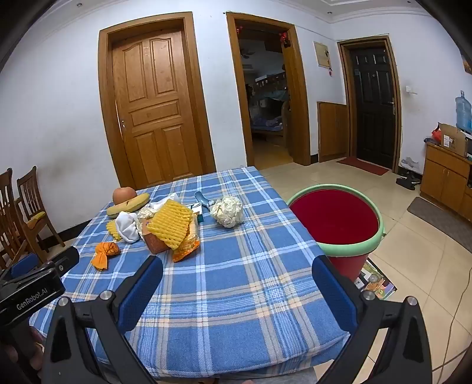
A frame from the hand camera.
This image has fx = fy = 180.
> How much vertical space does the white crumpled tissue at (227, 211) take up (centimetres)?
4.7
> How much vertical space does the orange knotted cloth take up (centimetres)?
2.4
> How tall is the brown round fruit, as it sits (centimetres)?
5.7
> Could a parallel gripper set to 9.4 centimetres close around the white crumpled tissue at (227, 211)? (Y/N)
Y
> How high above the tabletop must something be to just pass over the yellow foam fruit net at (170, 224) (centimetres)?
6.3
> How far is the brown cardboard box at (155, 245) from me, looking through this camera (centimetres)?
27.2
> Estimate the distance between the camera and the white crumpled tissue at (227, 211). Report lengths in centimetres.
29.8
